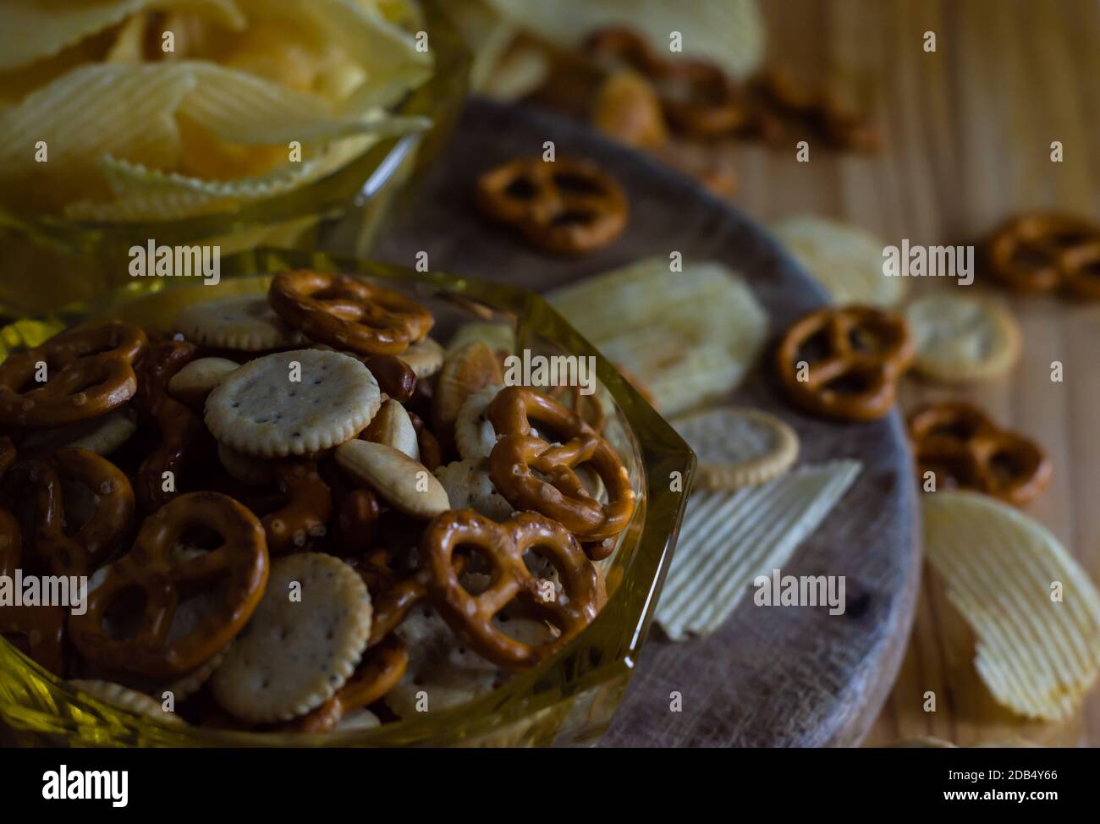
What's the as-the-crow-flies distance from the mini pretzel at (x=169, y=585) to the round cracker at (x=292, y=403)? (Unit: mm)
roughly 40 millimetres
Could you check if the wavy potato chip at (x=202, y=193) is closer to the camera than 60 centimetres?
yep
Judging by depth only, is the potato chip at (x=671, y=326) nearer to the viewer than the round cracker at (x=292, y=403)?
nope
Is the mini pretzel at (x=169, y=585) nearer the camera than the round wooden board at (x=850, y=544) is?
yep
